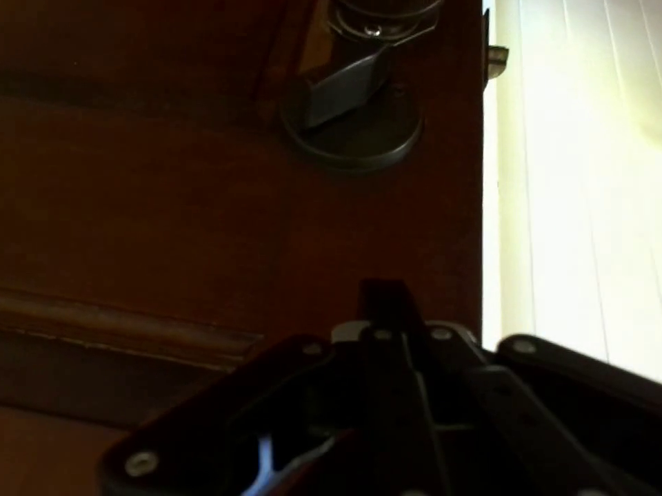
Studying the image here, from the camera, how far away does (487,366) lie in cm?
10.9

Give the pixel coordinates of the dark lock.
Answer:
(356, 116)

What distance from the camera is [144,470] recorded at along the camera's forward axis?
0.267 feet

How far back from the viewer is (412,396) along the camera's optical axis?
0.097 meters

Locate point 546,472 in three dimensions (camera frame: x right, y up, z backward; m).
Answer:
(0.032, -0.033, -0.077)

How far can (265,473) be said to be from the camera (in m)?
0.106

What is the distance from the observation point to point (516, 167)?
576mm

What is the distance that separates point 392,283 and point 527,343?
0.050 meters

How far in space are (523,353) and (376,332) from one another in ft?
0.112

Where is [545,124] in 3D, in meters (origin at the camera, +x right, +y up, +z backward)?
(0.257, 0.149, -0.632)

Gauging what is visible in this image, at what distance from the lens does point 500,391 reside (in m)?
0.100

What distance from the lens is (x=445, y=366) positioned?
11.5 centimetres

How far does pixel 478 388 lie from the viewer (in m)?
0.100
